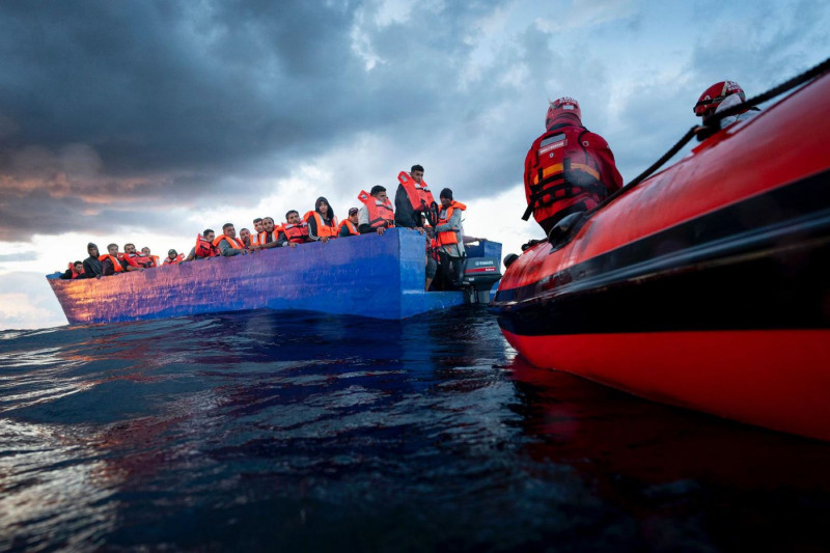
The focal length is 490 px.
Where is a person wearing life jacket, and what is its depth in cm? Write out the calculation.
Position in the image: (566, 167)
Edges: (548, 232), (578, 103)
Span in pixels = sqrt((578 - 548)**2 + (232 - 103)**2) = 132 px
Actual span ~ 83.6 cm
Depth = focal length * actual span / span in pixels = 490 * 83.6 / 132 = 310.3 cm
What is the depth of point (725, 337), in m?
1.763
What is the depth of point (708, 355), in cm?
182.4
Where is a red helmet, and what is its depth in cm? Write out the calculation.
Position in the image: (716, 97)
Edges: (693, 110), (739, 84)
Span in pixels = sqrt((739 - 693)**2 + (110 - 84)**2) = 53 px
Actual span ~ 29.9 cm
Depth = focal length * actual span / span in pixels = 490 * 29.9 / 53 = 276.4 cm
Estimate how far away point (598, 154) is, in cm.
301.2
